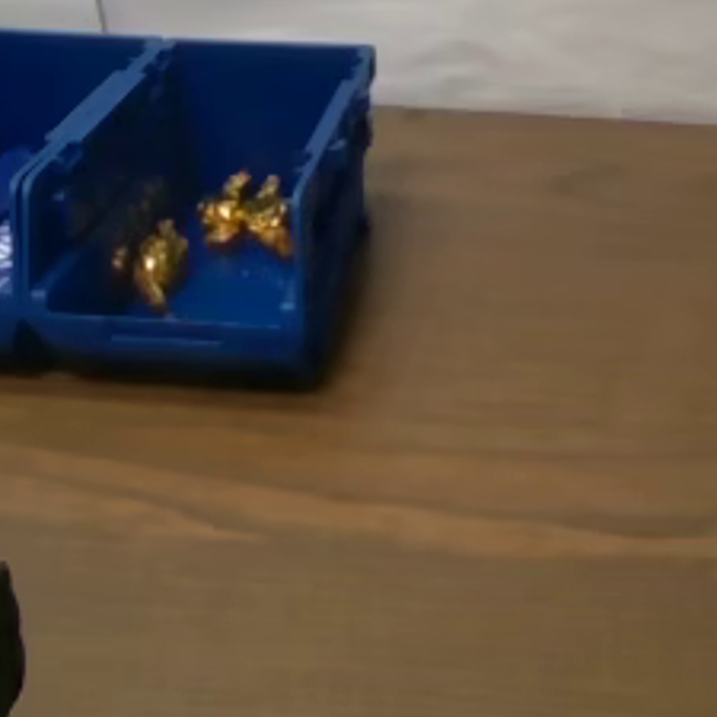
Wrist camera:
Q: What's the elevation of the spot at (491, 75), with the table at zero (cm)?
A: 2.3 cm.
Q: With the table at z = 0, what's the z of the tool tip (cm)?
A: 17.1 cm.
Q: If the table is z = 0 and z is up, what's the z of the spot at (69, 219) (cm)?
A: 5.7 cm.
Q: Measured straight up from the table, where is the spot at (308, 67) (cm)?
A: 7.3 cm.
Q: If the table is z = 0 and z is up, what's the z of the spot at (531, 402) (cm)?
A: 0.0 cm.
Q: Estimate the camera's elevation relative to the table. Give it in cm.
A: 24.9 cm.
